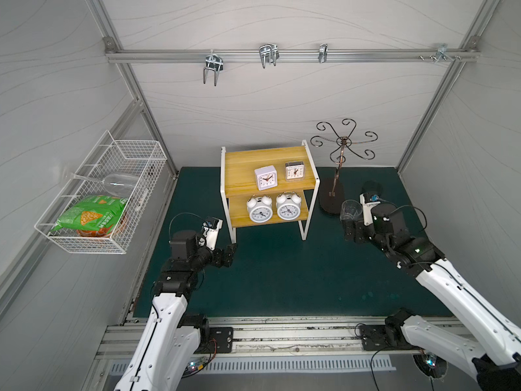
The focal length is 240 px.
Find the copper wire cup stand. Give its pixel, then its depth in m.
(331, 190), 1.092 m
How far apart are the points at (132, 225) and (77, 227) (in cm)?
11.6
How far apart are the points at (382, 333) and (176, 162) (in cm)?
114.0
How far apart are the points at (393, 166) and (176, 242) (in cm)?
114.1
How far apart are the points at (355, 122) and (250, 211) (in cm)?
54.3
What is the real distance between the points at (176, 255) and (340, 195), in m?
0.759
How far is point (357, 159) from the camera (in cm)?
83.1
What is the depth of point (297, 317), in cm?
80.5
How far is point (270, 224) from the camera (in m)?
0.835
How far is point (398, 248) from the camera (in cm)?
55.7
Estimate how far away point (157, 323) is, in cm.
47.5
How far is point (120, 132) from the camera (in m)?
0.802
